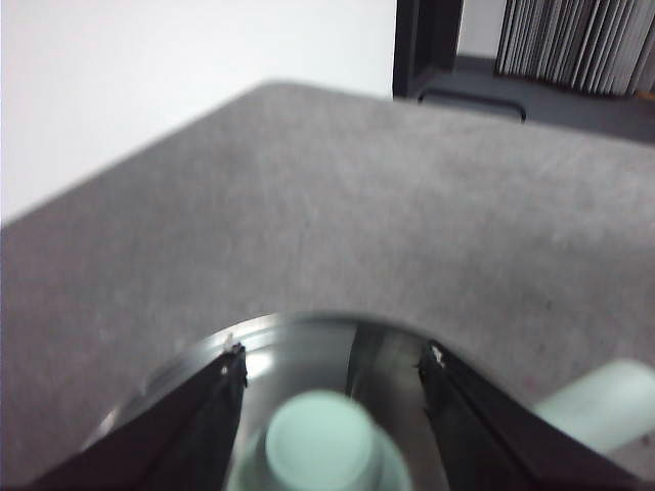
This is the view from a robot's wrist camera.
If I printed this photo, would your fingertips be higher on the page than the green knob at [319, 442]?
Yes.

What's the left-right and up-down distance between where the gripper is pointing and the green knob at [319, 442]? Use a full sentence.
Aiming the tool tip at the green knob at [319, 442] without moving forward requires 0.5 centimeters to the left and 1.5 centimeters down.

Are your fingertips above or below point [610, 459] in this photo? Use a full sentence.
In the photo, the fingertips are above point [610, 459].

